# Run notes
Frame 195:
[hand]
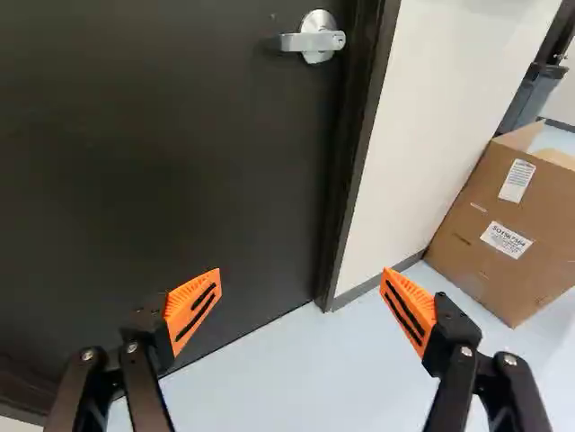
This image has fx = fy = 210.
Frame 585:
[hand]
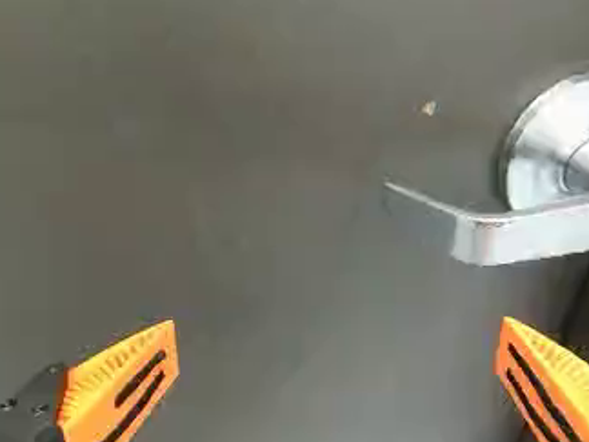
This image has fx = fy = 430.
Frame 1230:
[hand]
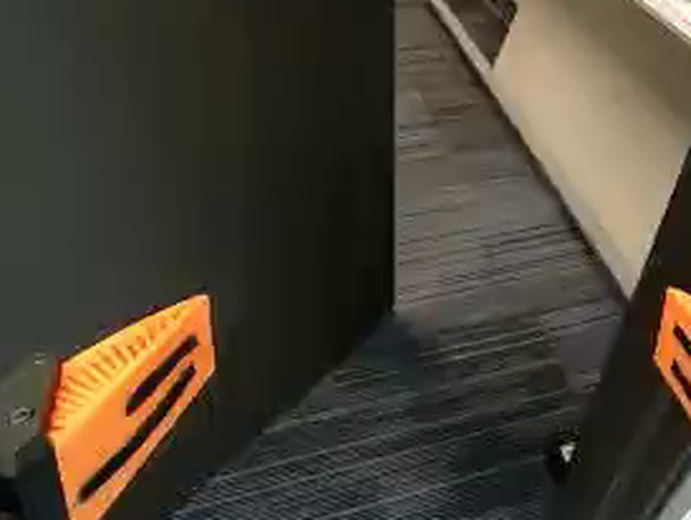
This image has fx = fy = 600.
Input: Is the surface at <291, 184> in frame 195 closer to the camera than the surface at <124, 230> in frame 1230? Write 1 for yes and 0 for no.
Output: 1
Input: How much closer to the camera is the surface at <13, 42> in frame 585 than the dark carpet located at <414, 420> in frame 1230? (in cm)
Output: 97.5
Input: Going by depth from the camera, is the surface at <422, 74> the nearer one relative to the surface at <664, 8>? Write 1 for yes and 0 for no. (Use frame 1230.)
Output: 0
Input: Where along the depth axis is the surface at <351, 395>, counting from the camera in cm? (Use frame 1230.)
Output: 117.2
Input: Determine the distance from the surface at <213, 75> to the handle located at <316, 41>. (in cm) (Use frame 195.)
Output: 17.8
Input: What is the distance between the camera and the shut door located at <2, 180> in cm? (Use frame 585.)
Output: 17.7
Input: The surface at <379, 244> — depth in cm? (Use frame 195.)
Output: 86.2
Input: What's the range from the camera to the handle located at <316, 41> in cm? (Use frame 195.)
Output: 34.2
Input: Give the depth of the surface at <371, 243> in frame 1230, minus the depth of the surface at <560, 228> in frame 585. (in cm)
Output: 93.0
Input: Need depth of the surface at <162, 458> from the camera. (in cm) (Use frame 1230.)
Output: 96.3
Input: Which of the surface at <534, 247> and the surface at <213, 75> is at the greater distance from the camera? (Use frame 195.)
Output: surface at <534, 247>
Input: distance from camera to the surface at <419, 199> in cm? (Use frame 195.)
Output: 81.0
